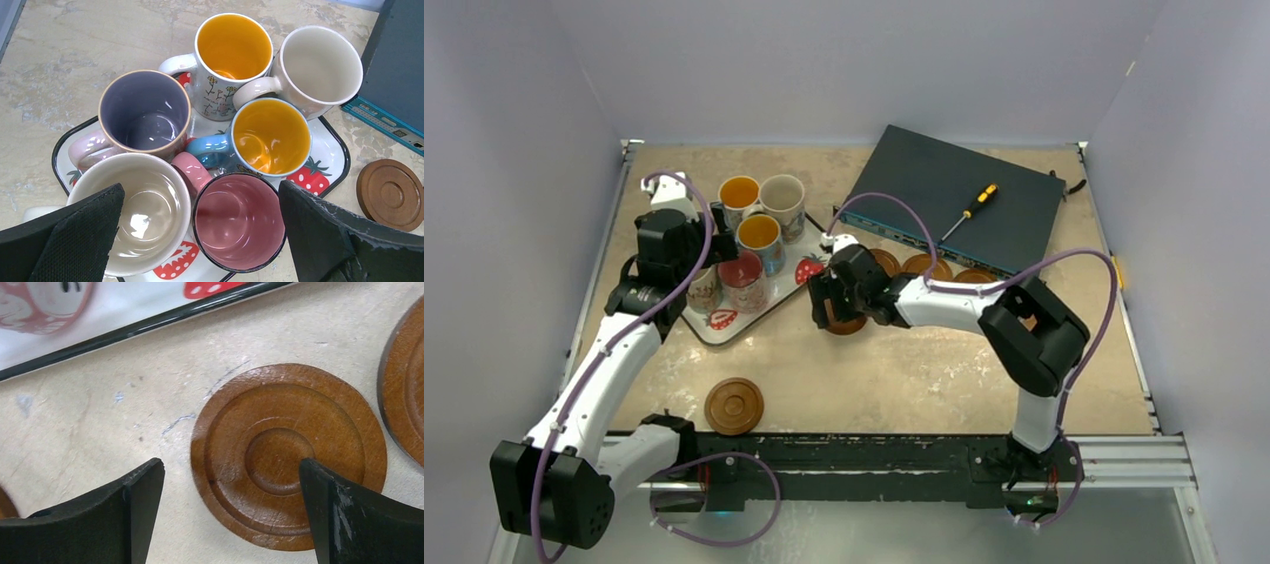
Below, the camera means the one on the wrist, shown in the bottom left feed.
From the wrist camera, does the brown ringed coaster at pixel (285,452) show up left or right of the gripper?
Right.
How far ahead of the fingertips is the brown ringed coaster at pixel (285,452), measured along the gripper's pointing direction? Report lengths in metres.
0.006 m.
